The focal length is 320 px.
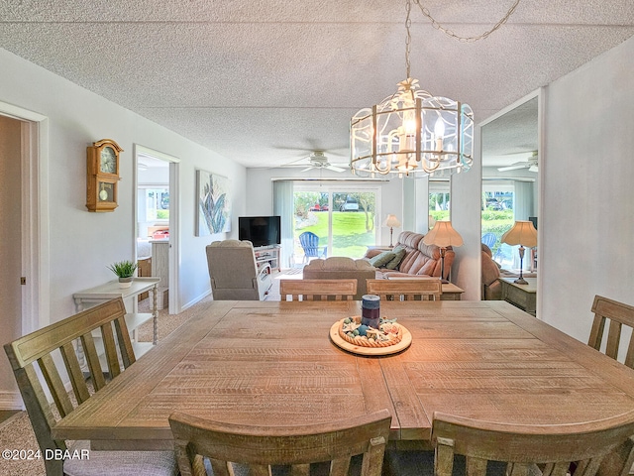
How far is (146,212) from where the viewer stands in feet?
24.5

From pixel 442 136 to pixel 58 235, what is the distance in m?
2.61

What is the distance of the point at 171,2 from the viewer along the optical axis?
152 centimetres

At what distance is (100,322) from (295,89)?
2.13 meters

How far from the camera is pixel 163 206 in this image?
755 centimetres

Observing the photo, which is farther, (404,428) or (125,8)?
(125,8)

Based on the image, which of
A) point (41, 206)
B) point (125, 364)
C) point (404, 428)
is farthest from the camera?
point (41, 206)

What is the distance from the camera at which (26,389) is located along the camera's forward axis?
98cm

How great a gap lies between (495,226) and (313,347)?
2.90 meters

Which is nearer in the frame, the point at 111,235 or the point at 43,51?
the point at 43,51

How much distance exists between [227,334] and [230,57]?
171 centimetres

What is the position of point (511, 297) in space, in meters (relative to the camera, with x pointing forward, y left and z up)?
(3.17, -1.93, -0.59)

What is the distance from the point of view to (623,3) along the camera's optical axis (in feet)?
4.99

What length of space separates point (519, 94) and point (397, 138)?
6.55 ft

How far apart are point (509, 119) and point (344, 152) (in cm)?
250

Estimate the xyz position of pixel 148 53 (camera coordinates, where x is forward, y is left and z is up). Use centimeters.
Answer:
(200, 106, 116)

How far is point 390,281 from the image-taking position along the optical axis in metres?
2.23

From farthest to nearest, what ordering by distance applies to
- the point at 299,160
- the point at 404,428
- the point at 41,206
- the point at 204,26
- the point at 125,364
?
1. the point at 299,160
2. the point at 41,206
3. the point at 204,26
4. the point at 125,364
5. the point at 404,428

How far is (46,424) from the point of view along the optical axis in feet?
3.26

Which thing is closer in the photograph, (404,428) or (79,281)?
(404,428)

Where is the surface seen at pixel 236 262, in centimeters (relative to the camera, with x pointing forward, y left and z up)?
(373, 94, -28)

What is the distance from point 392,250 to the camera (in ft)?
19.1

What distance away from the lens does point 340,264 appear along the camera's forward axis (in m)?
3.05
